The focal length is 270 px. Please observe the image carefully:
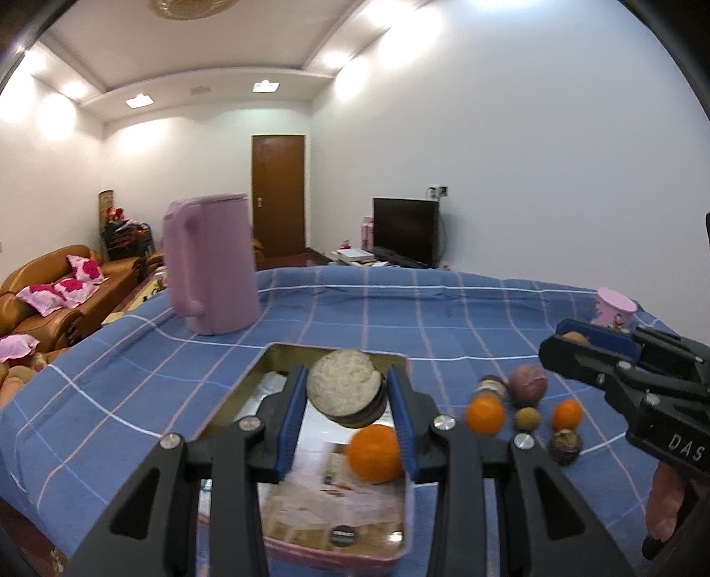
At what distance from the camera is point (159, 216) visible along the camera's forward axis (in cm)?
329.4

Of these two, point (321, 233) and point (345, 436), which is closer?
point (345, 436)

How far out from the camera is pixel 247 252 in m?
0.408

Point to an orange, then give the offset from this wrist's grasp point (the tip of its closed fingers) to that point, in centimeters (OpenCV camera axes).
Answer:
(374, 452), offset (1.9, 6.8, 3.7)

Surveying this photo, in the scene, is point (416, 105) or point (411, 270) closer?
point (411, 270)

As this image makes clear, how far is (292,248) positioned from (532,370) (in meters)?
4.536

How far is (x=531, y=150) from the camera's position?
972 millimetres

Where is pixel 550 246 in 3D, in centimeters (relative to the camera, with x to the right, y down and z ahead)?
(98.4, -27.5, 102.0)

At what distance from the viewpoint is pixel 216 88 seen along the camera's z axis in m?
2.665

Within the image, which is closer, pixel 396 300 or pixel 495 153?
pixel 396 300

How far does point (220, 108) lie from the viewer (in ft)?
10.288

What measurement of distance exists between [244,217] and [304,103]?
15.288ft

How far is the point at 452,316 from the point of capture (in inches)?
17.45

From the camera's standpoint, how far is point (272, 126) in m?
3.623

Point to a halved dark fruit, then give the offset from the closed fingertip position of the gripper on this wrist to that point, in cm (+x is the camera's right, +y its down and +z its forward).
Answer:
[345, 392], offset (-0.1, 0.2, -2.3)

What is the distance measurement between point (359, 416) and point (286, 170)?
4602 mm

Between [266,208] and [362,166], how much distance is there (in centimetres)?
210.6

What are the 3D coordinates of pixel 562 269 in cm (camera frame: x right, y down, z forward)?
(101.4, -16.0, 98.0)

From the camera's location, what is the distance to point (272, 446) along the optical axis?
0.234ft

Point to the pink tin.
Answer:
(310, 539)
